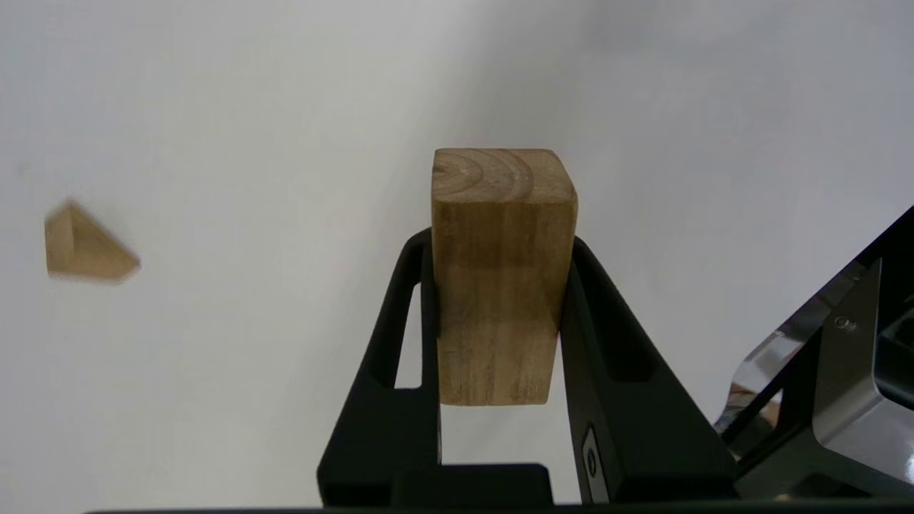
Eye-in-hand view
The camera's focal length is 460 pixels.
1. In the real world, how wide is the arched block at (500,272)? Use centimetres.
3.0
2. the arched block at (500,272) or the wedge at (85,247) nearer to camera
arched block
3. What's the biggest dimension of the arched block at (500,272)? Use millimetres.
69
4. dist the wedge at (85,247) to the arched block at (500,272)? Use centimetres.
25.5
